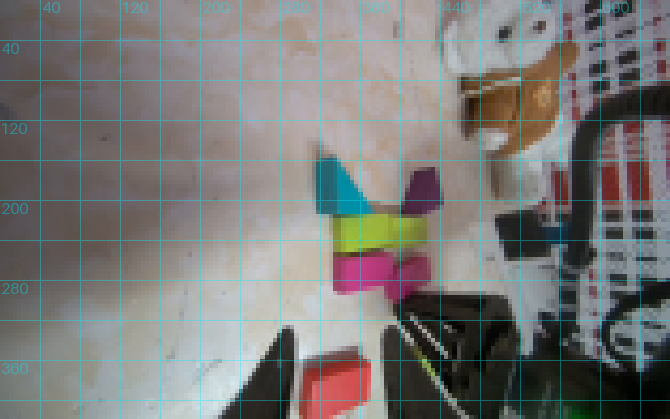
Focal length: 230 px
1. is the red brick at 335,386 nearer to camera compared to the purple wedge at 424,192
yes
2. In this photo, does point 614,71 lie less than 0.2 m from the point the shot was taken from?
no
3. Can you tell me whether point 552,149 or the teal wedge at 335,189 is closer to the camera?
Closer: the teal wedge at 335,189
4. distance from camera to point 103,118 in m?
Looks like 0.122 m.
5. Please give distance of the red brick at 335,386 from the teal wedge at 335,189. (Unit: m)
I get 0.143 m.
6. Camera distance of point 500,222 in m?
Looks like 0.169 m.
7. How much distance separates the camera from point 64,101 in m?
The camera is 0.114 m from point 64,101.
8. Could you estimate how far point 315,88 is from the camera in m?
Approximately 0.201 m.
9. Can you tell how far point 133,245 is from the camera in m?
Somewhere near 0.126 m.
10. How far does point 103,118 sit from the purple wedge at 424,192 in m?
My estimate is 0.252 m.
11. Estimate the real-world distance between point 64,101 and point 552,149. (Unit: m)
Looks like 0.570 m.
